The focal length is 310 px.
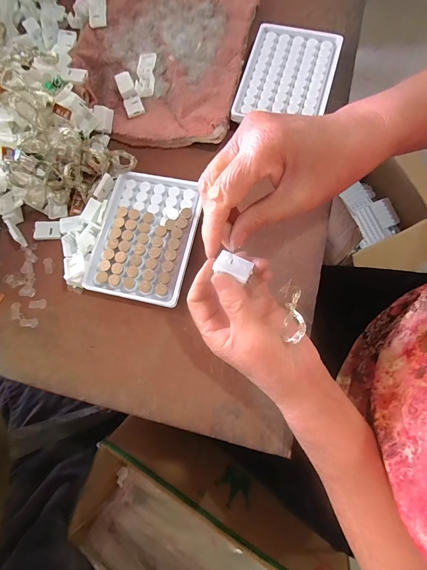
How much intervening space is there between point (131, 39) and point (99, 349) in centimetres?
36.5

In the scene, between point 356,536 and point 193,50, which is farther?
point 193,50

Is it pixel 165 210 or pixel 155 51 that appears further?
pixel 155 51

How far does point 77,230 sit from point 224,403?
0.222 m

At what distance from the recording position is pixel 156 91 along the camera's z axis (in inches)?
13.96

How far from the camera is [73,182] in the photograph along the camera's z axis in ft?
0.990

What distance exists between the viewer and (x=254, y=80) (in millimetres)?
342

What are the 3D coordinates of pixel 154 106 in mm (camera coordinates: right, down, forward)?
(-66, -199, 346)

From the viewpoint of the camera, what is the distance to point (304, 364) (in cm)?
23.3

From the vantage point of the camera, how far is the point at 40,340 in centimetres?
30.1

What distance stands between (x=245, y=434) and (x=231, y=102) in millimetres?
337

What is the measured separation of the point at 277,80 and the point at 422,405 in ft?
1.130

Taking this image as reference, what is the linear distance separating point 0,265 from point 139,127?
0.209 metres

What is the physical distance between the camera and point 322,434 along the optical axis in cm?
22.9

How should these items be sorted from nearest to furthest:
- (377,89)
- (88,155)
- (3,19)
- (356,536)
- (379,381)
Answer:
(356,536) < (379,381) < (88,155) < (3,19) < (377,89)

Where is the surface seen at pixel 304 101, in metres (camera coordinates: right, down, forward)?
(0.098, -0.197, 0.332)

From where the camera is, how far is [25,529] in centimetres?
59.8

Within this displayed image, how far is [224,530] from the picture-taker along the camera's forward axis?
1.458 feet

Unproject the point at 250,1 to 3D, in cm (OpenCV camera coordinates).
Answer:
(4.4, -33.7, 36.8)

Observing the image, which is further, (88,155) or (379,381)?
(88,155)

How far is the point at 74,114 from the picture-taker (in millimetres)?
314

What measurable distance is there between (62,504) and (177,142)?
0.693 m

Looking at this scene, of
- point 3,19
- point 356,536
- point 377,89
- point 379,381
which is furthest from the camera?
point 377,89
